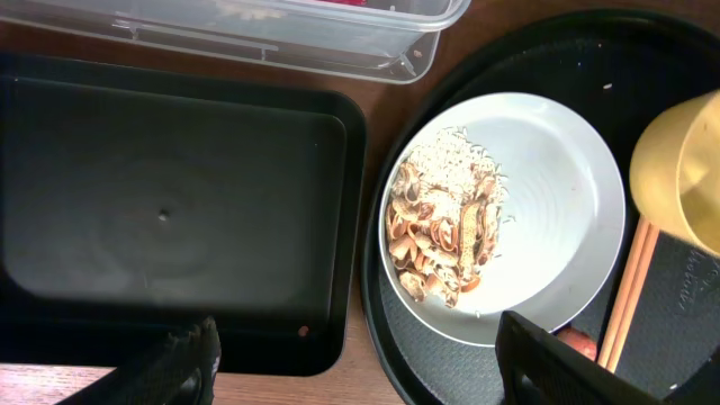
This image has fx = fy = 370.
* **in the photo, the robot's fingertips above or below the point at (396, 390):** Above
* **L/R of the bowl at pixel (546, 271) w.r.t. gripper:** Right
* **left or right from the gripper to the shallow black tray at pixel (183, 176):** Left
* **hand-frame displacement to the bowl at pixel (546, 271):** Right 148 mm; down 104 mm; forward 166 mm
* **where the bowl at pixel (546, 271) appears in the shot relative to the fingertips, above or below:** Above
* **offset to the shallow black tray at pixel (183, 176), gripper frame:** Left 124 mm; down 23 mm; forward 167 mm
